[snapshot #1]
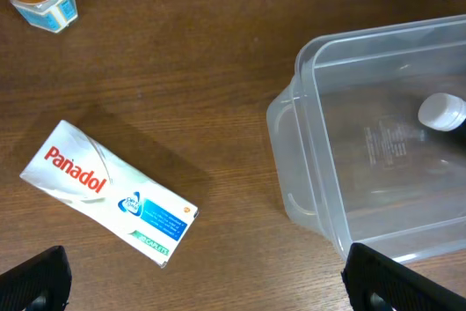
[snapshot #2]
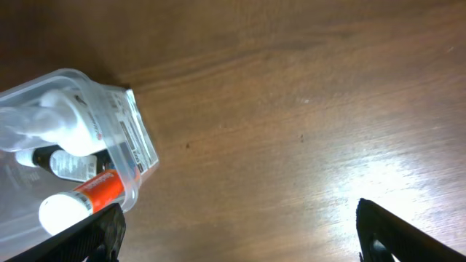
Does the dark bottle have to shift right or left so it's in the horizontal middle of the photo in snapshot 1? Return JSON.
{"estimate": "left"}

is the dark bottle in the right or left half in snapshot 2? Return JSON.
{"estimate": "left"}

